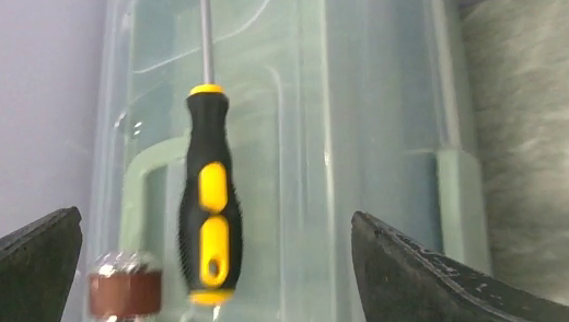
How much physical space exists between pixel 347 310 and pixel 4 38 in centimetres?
26.5

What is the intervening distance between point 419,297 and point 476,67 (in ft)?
1.08

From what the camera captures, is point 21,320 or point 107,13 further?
point 107,13

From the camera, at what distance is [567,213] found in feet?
1.09

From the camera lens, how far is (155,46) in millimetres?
277

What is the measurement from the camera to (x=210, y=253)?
202 mm

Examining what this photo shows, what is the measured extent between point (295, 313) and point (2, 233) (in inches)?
7.69

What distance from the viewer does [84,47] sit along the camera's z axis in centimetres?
33.2

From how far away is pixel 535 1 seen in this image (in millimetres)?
370

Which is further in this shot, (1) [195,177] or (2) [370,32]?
(2) [370,32]

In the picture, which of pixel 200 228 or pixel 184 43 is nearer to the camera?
pixel 200 228

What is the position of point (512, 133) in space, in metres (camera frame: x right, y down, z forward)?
(0.165, -0.020, 0.363)

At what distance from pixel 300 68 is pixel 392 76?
60 millimetres

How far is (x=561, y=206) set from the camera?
13.23 inches

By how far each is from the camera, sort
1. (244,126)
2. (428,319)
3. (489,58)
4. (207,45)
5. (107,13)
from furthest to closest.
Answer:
(489,58), (107,13), (207,45), (244,126), (428,319)

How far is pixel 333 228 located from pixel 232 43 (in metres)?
0.11

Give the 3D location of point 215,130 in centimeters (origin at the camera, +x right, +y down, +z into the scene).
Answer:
(-3.4, -1.4, 22.4)

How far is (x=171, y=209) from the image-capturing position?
0.800ft

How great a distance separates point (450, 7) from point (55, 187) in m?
0.31

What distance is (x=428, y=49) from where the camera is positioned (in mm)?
286

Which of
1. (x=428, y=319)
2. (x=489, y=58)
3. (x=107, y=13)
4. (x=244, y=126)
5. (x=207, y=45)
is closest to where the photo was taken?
(x=428, y=319)

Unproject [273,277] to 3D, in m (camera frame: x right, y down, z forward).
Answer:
(-0.005, 0.050, 0.203)

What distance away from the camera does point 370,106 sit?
0.23 meters
